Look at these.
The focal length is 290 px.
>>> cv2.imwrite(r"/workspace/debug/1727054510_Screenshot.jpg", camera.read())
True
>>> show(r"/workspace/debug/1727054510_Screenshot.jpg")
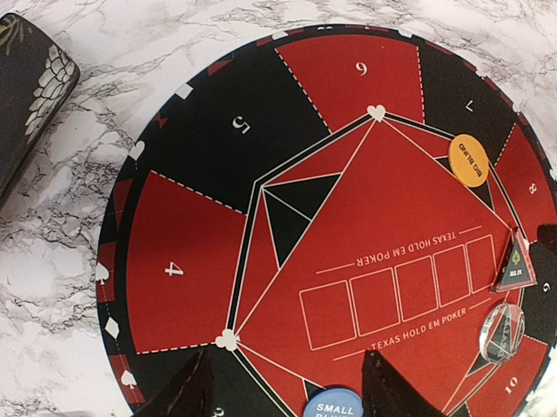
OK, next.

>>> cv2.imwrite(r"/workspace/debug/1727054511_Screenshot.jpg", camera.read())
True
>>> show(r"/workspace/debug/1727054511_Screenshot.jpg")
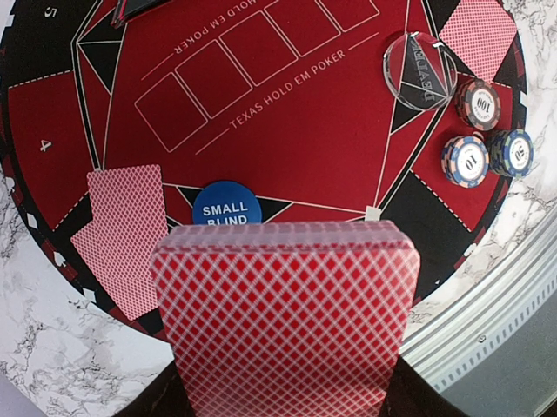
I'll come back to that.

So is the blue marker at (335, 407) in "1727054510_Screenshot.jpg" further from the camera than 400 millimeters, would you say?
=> nope
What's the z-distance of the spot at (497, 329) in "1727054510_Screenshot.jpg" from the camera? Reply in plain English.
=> Roughly 210 millimeters from the viewpoint.
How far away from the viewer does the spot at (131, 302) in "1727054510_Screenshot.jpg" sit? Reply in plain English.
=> That's 186 millimeters.
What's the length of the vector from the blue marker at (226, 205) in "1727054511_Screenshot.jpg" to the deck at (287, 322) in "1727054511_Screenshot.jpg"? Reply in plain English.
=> Approximately 142 millimeters.
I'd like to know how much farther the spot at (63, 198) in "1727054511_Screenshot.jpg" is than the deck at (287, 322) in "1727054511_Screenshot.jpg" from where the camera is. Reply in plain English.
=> 124 millimeters more distance.
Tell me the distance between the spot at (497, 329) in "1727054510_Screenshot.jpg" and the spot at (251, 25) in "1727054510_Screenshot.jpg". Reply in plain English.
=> Best guess: 357 millimeters.
